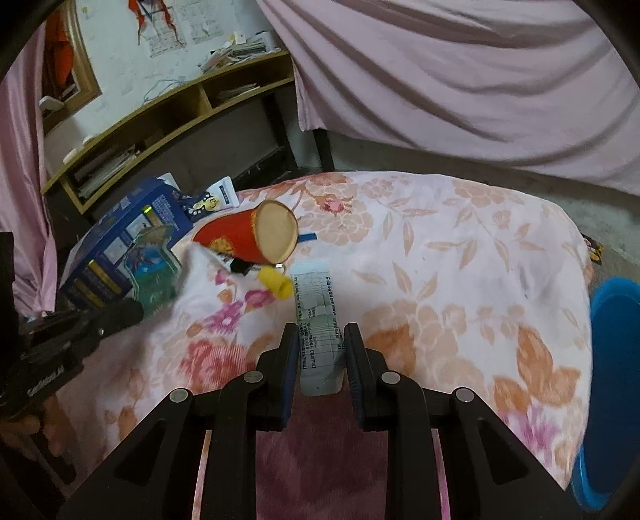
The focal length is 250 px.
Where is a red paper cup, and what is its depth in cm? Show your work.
Location: (256, 236)
Endpoints: (239, 259), (254, 207)
Apparent size = √((254 − 239)² + (259 − 207)²) = 54 px
Real size ≈ 4.1 cm
Distance = focal length × real size ÷ apparent size = 250 × 4.1 ÷ 54 = 19.0 cm
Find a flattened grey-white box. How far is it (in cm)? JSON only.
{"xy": [317, 320], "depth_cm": 12.0}
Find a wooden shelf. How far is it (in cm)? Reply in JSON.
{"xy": [168, 116], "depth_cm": 70.2}
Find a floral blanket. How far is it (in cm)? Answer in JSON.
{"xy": [460, 248], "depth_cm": 17.4}
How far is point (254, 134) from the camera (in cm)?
119.1
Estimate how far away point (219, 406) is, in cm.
6.2
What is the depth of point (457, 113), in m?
0.623
